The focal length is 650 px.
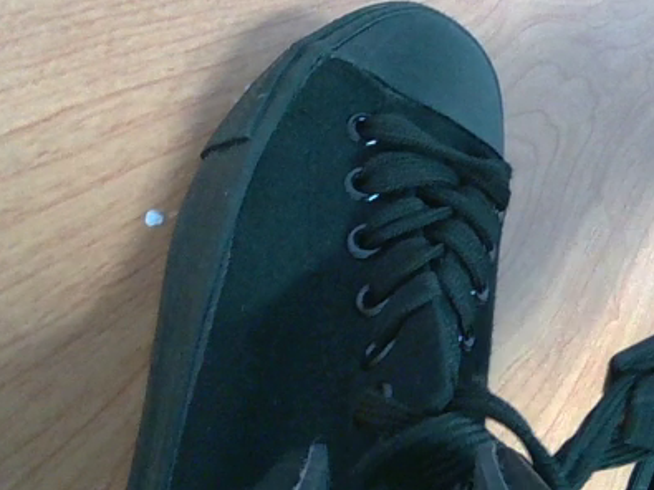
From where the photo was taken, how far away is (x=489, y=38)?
29.8cm

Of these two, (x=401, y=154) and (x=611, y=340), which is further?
(x=611, y=340)

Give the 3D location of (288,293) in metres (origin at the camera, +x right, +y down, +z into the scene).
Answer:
(-0.008, 0.011, 0.147)

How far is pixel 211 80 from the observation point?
0.194 metres

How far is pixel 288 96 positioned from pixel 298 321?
6.1cm

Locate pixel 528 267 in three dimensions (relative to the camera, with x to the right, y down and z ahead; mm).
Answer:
(84, 9, 261)

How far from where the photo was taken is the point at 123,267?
0.527 feet

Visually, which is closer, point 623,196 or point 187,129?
point 187,129

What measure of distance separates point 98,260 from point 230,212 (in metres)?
0.034

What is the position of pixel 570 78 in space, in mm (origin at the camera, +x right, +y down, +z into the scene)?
(131, -90, 338)

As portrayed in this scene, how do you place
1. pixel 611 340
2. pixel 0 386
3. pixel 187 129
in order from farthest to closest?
pixel 611 340, pixel 187 129, pixel 0 386

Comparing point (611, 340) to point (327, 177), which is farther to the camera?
point (611, 340)

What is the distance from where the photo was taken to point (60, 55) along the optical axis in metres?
0.169

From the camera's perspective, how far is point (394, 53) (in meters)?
0.186

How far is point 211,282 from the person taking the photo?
14.4 cm

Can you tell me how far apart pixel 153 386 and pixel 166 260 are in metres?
0.035

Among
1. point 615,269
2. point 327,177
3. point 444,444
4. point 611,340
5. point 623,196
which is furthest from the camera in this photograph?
point 623,196

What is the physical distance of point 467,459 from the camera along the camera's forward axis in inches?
4.35

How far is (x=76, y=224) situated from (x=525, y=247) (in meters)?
0.177

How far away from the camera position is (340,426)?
133 millimetres

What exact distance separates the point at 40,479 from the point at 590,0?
0.393 metres

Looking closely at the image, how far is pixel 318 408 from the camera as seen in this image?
136 mm

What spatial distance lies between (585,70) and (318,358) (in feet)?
0.941
